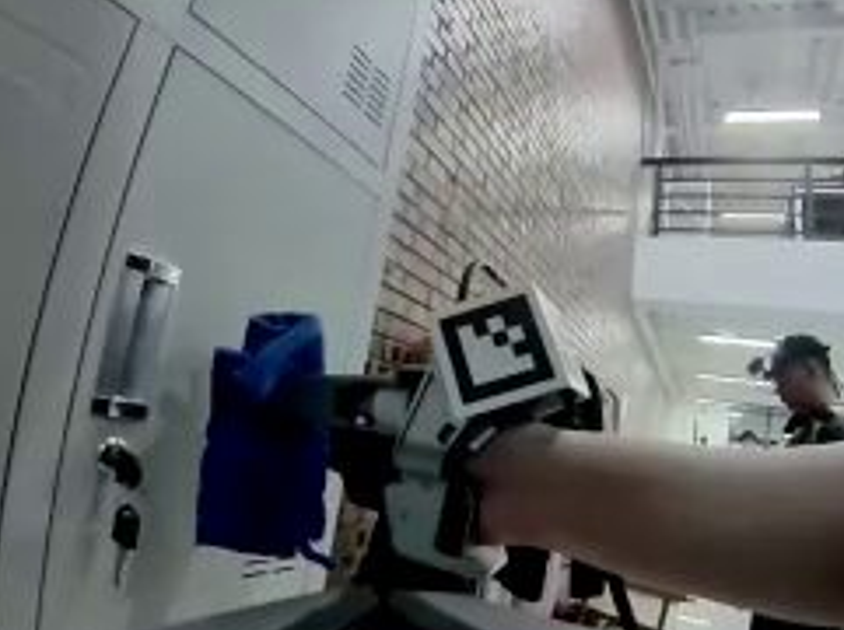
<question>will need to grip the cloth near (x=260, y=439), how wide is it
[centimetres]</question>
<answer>7.8 cm, roughly.</answer>
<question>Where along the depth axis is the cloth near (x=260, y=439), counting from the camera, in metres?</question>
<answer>Approximately 0.334 m.</answer>
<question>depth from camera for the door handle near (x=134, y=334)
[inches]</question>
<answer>The depth is 12.7 in.</answer>
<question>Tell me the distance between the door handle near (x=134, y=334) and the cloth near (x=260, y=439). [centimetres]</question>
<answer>The distance is about 10.6 cm.</answer>
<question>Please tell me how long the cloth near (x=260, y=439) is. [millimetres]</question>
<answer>I make the cloth near (x=260, y=439) about 161 mm.</answer>
